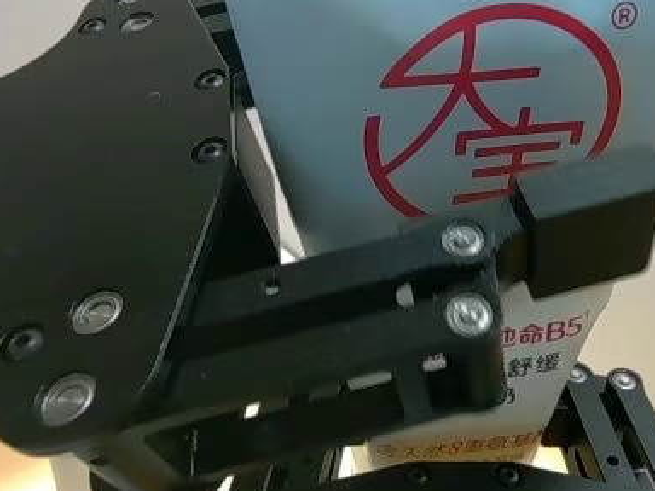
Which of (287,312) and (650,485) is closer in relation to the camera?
(287,312)

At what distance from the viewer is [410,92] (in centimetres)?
9.3

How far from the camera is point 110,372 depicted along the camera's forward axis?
0.241 feet

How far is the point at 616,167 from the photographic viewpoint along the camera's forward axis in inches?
3.38

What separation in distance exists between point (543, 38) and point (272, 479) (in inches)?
3.76

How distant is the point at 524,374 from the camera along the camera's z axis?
133 mm

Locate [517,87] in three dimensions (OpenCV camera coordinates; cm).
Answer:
(2.7, -2.3, 9.3)

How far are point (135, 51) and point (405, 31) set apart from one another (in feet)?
0.154

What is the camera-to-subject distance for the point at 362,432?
0.312 ft

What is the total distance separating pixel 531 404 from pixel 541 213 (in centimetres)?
6.8

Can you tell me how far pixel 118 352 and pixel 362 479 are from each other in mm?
66

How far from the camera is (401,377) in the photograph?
0.280 feet

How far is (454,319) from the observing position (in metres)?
0.081

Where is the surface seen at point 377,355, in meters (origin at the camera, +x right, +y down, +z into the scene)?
(0.006, 0.013, 0.083)

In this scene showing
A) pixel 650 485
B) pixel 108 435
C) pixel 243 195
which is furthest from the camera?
pixel 650 485

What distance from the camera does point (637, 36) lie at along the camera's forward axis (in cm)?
8.8

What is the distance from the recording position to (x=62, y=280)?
0.082m

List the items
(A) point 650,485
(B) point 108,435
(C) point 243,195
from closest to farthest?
(B) point 108,435
(C) point 243,195
(A) point 650,485

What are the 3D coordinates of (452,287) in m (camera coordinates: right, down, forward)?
(0.016, 0.005, 0.086)

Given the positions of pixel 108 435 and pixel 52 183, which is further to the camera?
pixel 52 183

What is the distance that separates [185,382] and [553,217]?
0.049 meters
